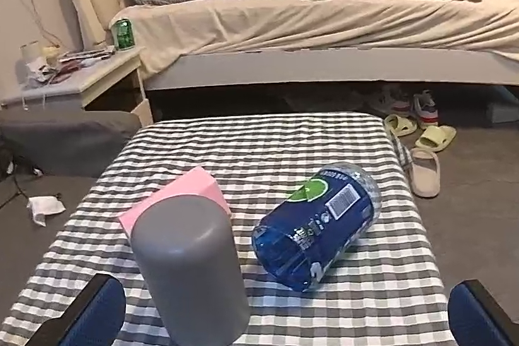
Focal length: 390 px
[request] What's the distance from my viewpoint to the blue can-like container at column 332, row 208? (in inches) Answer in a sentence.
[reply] Measured from the camera, the blue can-like container at column 332, row 208 is 12.2 in away.
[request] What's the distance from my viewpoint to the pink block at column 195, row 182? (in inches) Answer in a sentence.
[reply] Measured from the camera, the pink block at column 195, row 182 is 14.1 in away.
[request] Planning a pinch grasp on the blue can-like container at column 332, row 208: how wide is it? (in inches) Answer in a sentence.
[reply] The real width of the blue can-like container at column 332, row 208 is roughly 2.5 in.
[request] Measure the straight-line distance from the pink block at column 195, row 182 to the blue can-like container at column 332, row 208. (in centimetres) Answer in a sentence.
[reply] In the real scene, the pink block at column 195, row 182 and the blue can-like container at column 332, row 208 are separated by 13.3 cm, point to point.
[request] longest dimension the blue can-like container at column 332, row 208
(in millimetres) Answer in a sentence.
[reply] A ruler laid along the blue can-like container at column 332, row 208 would read about 121 mm.
